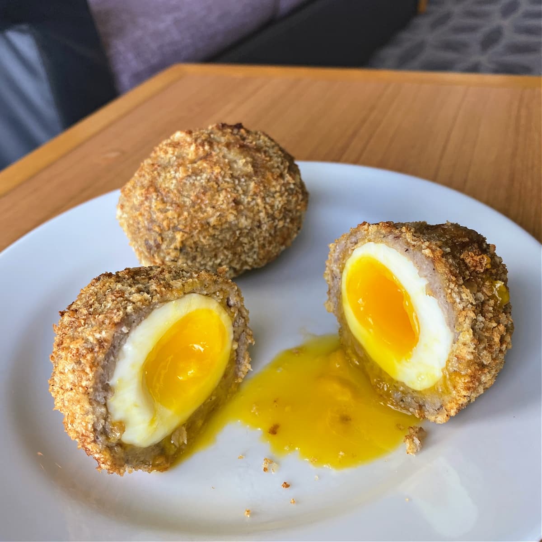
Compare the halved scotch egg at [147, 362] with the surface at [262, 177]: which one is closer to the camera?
The halved scotch egg at [147, 362], I think.
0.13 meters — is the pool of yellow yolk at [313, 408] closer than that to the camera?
no
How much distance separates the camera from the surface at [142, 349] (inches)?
I'd say 9.6 inches.
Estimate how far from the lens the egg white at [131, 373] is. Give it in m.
0.242 meters.
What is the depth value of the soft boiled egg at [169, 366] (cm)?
Roughly 25.8 centimeters from the viewpoint.
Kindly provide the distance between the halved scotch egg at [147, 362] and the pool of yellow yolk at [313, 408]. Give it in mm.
It's about 62 millimeters.
